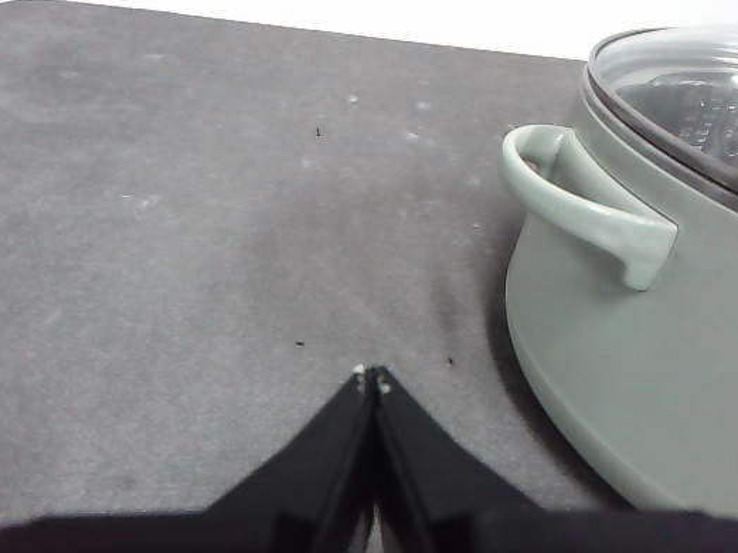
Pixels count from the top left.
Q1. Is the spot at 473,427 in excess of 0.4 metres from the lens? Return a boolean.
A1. False

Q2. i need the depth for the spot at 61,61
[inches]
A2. 22.2 inches, roughly.

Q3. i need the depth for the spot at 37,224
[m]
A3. Maybe 0.364 metres.

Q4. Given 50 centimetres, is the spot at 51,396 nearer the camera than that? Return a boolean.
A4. True

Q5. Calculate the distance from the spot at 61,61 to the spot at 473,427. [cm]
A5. It's about 49.4 centimetres.

